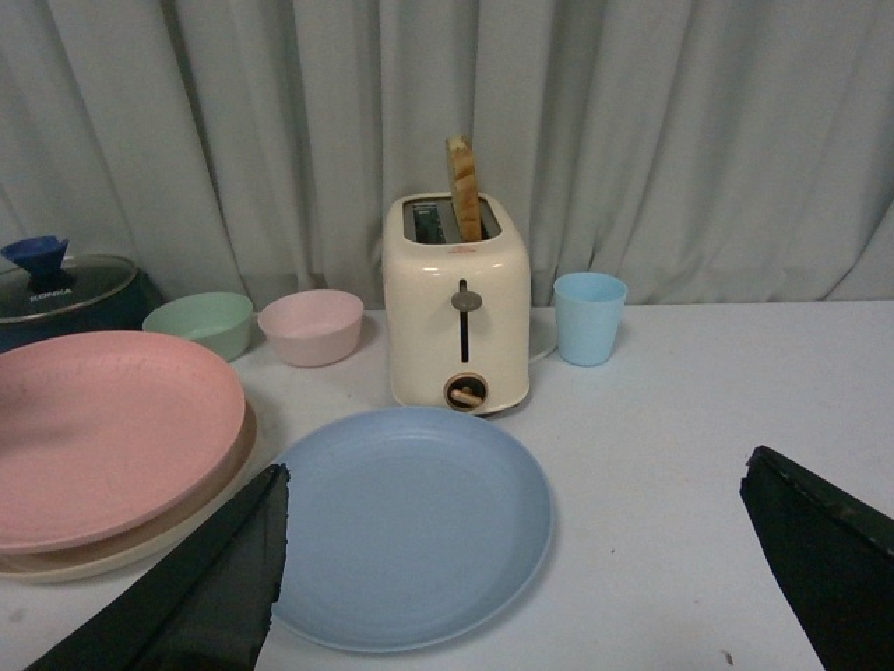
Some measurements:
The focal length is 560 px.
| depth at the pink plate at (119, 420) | 20.7in |
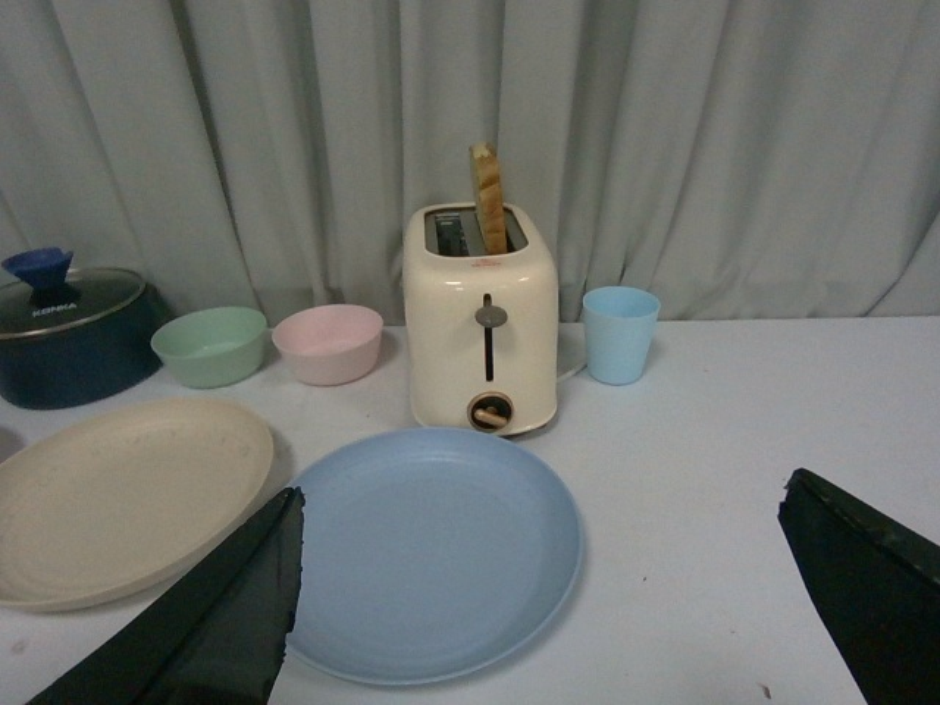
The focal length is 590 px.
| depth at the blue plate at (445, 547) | 16.5in |
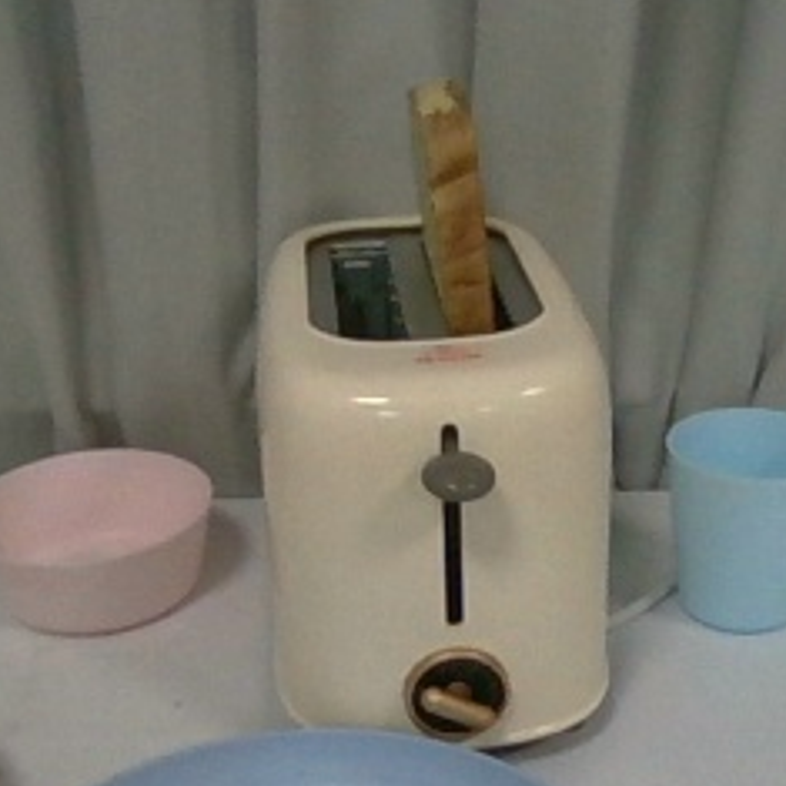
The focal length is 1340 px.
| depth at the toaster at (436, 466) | 17.7in |
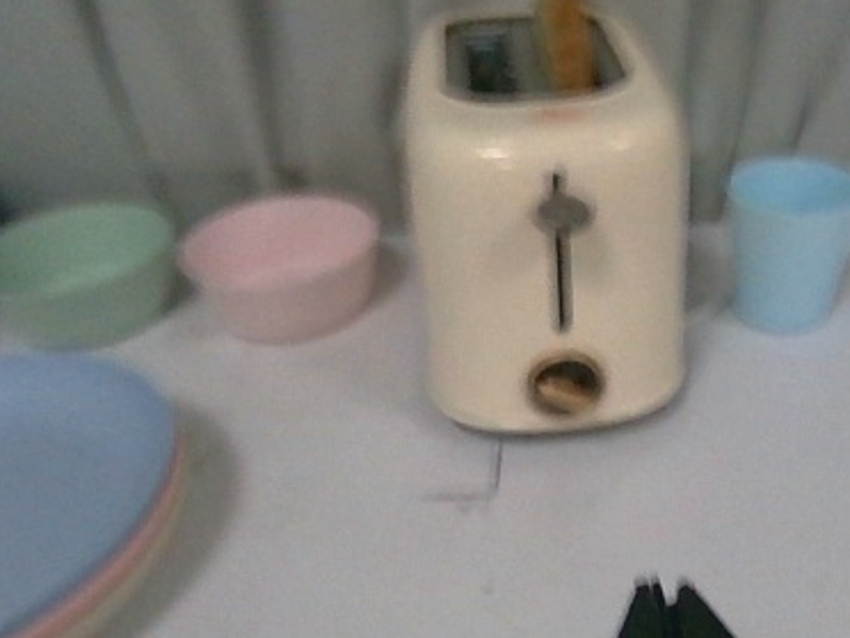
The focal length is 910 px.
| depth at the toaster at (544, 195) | 15.4in |
